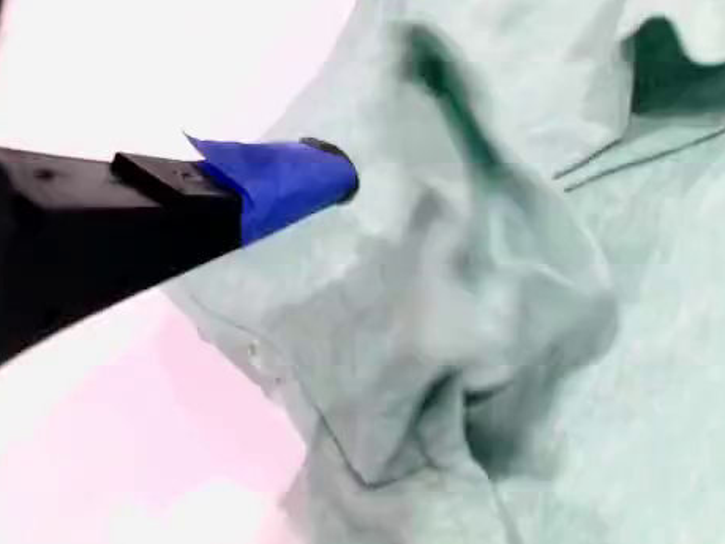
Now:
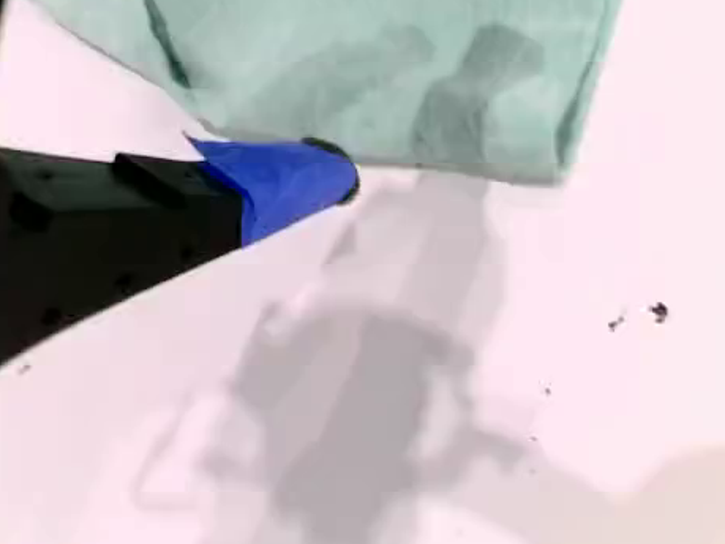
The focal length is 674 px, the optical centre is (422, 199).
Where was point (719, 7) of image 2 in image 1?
out of view
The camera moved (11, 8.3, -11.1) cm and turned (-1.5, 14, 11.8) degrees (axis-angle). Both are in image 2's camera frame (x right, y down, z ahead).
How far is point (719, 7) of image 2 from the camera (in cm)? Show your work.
Match in image 1: out of view, so can't triangulate
Depth by eye ≈ 12.1 cm
